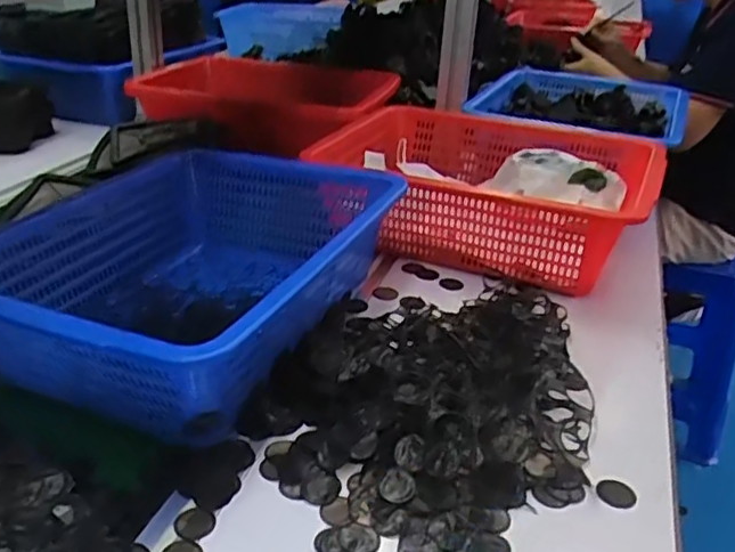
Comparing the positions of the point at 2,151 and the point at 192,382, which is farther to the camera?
the point at 2,151

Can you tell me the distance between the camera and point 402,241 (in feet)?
2.725

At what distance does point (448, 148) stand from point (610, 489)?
59.1 cm

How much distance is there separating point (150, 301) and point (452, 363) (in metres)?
0.317

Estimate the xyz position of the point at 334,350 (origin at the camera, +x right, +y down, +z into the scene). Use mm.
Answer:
(-30, 68, 640)

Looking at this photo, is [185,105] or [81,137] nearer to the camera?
[185,105]

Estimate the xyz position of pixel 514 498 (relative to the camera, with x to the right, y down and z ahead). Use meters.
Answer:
(0.107, 0.162, 0.521)

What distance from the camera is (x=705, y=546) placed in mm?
1348

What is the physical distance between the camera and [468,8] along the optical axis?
94.8 centimetres

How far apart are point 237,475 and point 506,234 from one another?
1.314ft

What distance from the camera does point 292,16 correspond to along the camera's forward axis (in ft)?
5.846

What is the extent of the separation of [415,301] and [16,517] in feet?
1.462

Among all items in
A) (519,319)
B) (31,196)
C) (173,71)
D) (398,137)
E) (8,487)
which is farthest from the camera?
(173,71)

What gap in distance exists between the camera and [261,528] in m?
0.477

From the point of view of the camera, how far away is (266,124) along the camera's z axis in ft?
3.485

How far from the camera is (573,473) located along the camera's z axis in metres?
0.543

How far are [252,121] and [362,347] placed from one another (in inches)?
21.48

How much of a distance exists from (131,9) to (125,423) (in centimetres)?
79.5

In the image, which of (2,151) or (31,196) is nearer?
(31,196)

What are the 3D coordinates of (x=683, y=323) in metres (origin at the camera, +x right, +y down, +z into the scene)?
(0.850, 0.128, 1.960)

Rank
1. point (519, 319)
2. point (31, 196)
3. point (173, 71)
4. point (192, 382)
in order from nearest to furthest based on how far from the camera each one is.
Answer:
point (192, 382), point (519, 319), point (31, 196), point (173, 71)

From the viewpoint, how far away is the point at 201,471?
0.517 m

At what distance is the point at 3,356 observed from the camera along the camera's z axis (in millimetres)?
561
